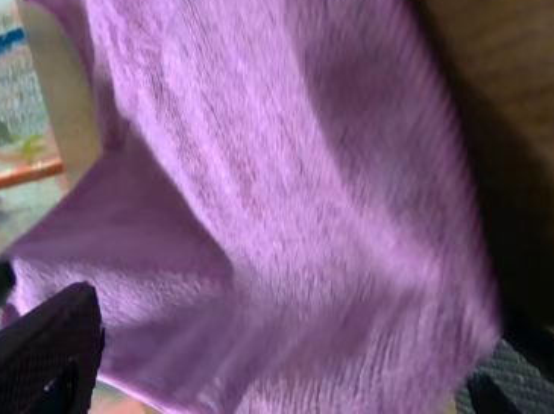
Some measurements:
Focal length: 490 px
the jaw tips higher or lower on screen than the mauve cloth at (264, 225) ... lower
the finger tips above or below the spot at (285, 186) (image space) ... below
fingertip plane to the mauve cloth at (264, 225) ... 0.055 m
